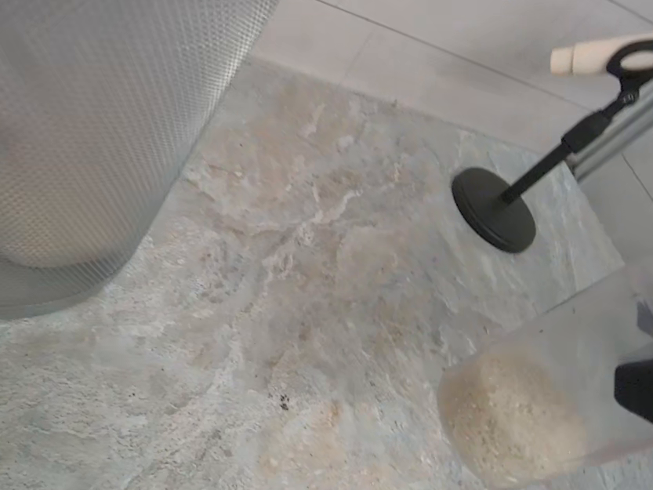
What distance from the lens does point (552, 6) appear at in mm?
683

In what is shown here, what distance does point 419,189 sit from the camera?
61.0cm

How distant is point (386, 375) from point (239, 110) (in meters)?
0.268

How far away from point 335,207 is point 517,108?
0.404m

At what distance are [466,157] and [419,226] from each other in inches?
6.96

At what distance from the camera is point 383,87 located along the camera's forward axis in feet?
2.361

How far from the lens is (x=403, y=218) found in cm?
56.5

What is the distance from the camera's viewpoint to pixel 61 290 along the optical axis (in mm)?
310

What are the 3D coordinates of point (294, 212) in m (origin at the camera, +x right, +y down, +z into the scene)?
(-0.033, -0.026, 0.479)

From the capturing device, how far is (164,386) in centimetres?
32.6

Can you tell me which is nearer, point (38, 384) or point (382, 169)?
point (38, 384)

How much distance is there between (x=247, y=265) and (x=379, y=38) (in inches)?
14.48

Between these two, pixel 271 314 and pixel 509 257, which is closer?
pixel 271 314

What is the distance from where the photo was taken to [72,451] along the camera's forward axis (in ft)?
0.903

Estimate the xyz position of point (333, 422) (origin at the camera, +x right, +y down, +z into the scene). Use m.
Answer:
(0.002, 0.122, 0.388)

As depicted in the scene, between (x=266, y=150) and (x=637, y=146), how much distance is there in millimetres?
649

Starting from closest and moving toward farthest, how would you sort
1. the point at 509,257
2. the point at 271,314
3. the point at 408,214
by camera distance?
the point at 271,314
the point at 408,214
the point at 509,257

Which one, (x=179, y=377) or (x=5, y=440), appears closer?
(x=5, y=440)

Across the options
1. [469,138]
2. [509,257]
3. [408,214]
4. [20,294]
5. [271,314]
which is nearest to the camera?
[20,294]

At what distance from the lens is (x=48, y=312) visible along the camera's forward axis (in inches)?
12.11

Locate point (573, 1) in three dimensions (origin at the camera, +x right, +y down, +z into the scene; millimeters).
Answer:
(279, -264, 685)

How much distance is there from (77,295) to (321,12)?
43.3cm

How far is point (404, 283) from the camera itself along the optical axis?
0.513m
